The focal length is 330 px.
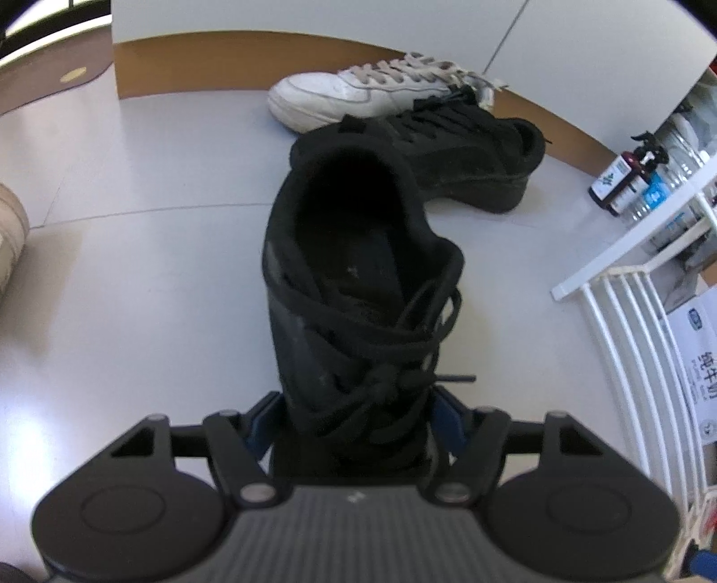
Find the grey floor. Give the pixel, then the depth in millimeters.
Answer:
[134,277], 209 millimeters

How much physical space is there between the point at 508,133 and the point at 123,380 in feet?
1.270

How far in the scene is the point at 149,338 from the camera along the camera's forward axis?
195 mm

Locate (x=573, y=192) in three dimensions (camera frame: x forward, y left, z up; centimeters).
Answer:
(48.3, -39.1, 21.9)

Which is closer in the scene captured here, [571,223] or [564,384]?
[564,384]

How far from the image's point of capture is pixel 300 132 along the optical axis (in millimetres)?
317

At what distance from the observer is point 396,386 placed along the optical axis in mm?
107

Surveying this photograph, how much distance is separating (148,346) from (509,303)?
1.014 ft

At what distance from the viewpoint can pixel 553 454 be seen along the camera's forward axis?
0.065 meters

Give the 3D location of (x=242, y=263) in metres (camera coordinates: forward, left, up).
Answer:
(0.240, 0.088, 0.037)

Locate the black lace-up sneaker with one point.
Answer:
[359,287]

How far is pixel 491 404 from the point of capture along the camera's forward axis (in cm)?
24.5

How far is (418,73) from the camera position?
0.287 meters

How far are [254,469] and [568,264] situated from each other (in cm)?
43.2

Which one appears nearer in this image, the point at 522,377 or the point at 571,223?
the point at 522,377

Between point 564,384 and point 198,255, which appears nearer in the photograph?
point 198,255

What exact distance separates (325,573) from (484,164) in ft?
1.083

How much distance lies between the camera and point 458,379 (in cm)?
24.3

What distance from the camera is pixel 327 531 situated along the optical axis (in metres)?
0.048
